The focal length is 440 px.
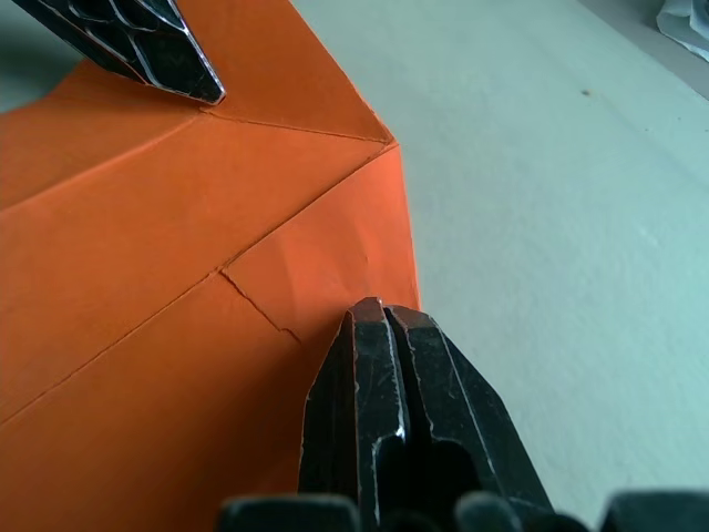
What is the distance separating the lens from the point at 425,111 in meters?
0.154

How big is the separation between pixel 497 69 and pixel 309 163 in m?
0.107

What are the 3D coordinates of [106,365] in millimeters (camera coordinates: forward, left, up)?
(89, 51, -21)

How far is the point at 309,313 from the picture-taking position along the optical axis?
0.101 metres

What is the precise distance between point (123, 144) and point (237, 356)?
70mm

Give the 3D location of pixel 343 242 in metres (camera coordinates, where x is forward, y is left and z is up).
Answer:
(0.112, 0.003, 0.005)

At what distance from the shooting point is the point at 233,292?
10.0cm

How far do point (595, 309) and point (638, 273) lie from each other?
1.03 inches

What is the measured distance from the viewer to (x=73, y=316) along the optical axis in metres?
0.093

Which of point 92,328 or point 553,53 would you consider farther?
point 553,53

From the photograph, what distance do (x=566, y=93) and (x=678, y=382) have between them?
4.86 inches

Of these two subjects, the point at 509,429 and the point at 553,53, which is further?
the point at 553,53

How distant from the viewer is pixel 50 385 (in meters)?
0.085

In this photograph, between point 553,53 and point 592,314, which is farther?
point 553,53

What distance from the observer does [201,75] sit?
11.9 cm

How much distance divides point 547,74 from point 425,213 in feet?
0.355

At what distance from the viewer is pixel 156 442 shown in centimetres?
8.3

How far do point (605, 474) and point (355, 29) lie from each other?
16.8cm

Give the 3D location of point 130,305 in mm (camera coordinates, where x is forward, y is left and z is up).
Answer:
(96, 50, -9)

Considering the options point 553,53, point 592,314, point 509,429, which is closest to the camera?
point 509,429

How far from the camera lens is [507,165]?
150 millimetres

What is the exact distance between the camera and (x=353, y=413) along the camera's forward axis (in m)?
0.060

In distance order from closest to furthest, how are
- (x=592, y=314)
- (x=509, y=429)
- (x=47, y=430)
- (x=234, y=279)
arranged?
(x=509, y=429) → (x=47, y=430) → (x=234, y=279) → (x=592, y=314)
